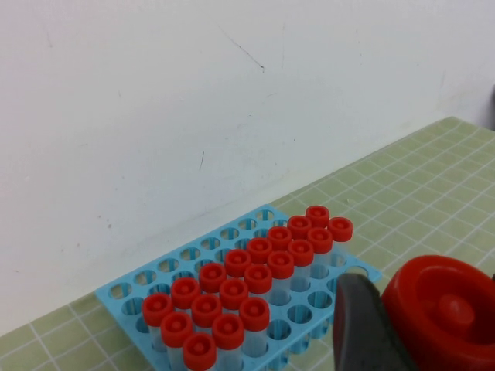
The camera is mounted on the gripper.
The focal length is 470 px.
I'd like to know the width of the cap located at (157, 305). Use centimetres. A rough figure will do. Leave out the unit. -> 3
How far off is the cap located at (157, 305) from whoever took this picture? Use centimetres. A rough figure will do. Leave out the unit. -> 47
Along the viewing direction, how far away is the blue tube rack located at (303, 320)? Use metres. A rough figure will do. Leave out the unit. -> 0.51
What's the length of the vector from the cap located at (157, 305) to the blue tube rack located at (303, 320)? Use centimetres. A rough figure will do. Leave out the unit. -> 16
